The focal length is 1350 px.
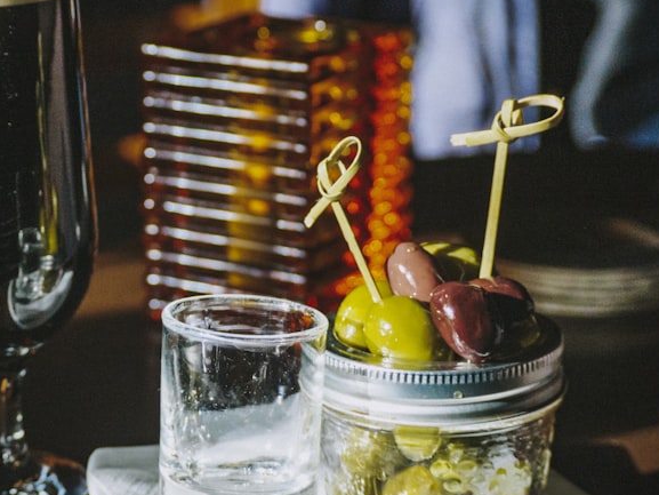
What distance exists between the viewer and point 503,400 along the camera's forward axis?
0.49 metres

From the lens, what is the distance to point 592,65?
202 centimetres

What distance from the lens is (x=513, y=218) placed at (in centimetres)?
87

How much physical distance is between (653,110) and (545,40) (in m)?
0.27

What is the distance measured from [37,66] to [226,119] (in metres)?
0.20

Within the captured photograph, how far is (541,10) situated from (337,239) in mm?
1127

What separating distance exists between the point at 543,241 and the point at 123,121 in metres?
2.03

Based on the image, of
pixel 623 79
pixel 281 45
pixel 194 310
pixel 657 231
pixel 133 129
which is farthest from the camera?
pixel 133 129

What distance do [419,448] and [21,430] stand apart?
0.19m

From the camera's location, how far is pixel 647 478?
60cm

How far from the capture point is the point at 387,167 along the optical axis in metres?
0.76

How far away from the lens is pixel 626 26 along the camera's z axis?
2002mm

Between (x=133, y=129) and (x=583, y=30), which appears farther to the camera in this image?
(x=133, y=129)

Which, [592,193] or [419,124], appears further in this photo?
[419,124]

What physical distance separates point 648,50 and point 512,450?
1.58 meters

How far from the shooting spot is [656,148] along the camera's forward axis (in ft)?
3.69

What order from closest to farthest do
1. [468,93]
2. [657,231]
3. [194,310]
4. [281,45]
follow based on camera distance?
[194,310] → [281,45] → [657,231] → [468,93]

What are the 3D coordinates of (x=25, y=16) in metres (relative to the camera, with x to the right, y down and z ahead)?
(-0.12, -0.09, 0.52)

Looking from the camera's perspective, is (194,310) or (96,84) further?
(96,84)

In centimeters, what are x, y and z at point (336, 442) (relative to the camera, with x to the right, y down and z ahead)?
(0, 7, 51)

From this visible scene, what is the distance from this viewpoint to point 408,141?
77 cm

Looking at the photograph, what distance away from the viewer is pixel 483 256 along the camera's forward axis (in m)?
0.54

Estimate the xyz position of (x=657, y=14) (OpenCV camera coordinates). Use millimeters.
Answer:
(477, -340, 2000)
